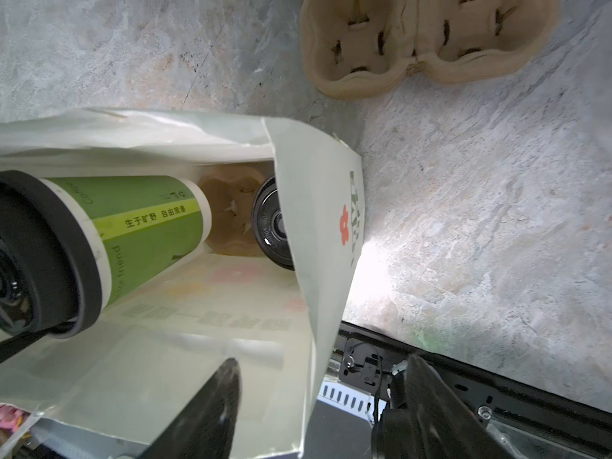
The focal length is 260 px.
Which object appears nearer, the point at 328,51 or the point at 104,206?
the point at 104,206

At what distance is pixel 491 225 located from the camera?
0.300 metres

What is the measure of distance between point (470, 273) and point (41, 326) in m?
0.382

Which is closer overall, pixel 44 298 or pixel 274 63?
pixel 44 298

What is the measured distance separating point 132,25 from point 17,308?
41.0 cm

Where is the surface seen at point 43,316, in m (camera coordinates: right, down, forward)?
(-0.126, 0.039, 0.130)

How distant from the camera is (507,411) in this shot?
327 millimetres

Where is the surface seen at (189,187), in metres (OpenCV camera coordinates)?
(-0.101, -0.035, 0.231)

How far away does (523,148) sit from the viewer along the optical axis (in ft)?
0.916

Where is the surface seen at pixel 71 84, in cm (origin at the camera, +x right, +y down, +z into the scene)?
(-36.7, -21.2, 42.0)

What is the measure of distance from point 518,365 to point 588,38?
0.352 m

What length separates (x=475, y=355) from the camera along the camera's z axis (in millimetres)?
329

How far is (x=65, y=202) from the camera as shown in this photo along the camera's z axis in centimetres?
13.8

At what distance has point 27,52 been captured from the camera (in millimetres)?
432

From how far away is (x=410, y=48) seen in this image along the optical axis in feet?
0.801

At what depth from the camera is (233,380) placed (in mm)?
87

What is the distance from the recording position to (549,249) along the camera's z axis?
28.8 centimetres

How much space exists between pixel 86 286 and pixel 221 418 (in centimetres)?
11.2

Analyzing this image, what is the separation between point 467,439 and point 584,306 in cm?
36.5

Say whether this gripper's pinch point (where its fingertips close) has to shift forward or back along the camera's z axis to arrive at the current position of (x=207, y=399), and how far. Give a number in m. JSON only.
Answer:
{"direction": "back", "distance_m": 0.021}

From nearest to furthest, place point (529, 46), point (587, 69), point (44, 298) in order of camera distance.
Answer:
1. point (44, 298)
2. point (529, 46)
3. point (587, 69)

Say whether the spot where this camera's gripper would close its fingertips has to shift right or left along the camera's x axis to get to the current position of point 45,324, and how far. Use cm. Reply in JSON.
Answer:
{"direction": "left", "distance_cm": 13.3}

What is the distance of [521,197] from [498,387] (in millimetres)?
230

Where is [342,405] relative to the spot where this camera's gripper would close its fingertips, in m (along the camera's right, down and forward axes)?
(0.050, 0.194, 0.288)

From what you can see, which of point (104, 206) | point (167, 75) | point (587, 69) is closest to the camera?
point (104, 206)

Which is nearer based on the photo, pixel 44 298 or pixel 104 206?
pixel 44 298

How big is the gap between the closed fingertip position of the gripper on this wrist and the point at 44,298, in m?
0.134
